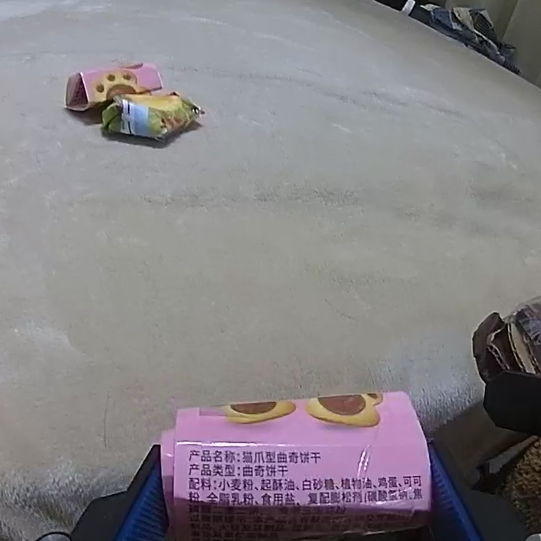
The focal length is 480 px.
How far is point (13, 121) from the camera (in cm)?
25.3
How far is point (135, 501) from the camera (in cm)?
8.7
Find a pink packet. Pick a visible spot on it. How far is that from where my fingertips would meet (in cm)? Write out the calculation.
Where the fingertips would meet: at (299, 461), depth ≈ 13.1 cm
Pink packet: at (249, 473), depth ≈ 9.7 cm
Forward = object depth - fingertip depth = 9.7 - 13.1 = -3.4 cm
Right of the fingertips ≈ -1.1 cm
Down from the fingertips ≈ -0.6 cm
Straight-line distance = sqrt(forward^2 + right^2 + down^2) = sqrt((-3.4)^2 + (-1.1)^2 + (-0.6)^2) = 3.6 cm
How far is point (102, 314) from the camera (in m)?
0.181
